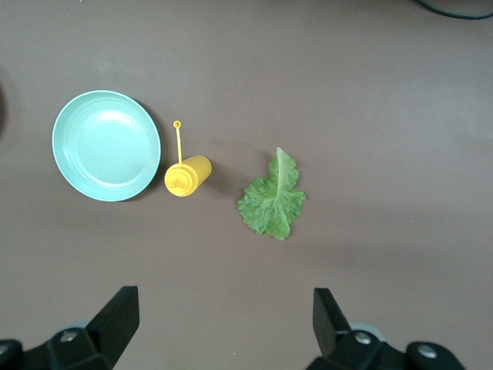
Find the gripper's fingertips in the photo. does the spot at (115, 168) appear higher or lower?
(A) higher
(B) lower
A
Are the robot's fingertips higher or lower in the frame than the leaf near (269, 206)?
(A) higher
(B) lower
B
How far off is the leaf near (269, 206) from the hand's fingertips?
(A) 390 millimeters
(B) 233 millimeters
A
